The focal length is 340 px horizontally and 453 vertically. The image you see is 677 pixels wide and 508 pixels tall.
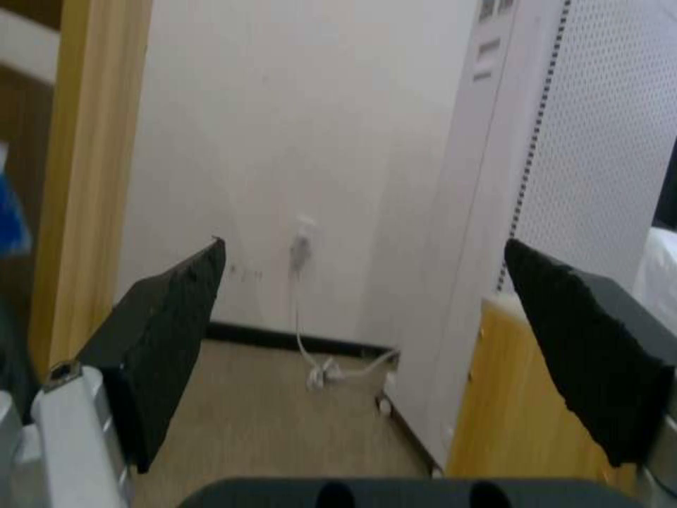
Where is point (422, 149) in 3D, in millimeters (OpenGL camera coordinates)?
(316, 295, -1293)

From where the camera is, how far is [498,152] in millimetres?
750

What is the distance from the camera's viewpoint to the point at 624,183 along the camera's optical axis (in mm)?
757

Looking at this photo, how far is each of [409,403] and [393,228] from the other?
0.530 meters

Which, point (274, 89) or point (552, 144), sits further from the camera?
point (274, 89)

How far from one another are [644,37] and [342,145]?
793 mm

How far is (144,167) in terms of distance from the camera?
1.021 m

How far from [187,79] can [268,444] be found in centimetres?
80.7

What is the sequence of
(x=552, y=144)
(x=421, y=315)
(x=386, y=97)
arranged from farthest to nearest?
(x=386, y=97) → (x=421, y=315) → (x=552, y=144)

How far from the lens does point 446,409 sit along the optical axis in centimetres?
82.0

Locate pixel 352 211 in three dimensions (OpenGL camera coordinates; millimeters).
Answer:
(52, 116, -1246)

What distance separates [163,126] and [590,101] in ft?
3.551

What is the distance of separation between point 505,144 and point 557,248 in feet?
0.652

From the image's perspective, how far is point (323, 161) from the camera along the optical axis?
118.0 cm

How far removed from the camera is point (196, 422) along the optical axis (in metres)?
0.796

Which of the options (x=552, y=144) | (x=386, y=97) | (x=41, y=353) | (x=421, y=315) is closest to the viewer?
(x=41, y=353)

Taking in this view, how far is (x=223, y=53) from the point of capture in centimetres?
102.7

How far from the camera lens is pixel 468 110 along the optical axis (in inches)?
33.83

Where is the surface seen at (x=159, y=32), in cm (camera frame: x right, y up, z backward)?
(-51.0, 47.5, -96.9)

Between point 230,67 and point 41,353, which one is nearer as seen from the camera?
point 41,353

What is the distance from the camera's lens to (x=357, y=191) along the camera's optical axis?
1239 millimetres

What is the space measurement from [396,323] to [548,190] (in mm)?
798

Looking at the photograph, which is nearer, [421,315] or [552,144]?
[552,144]
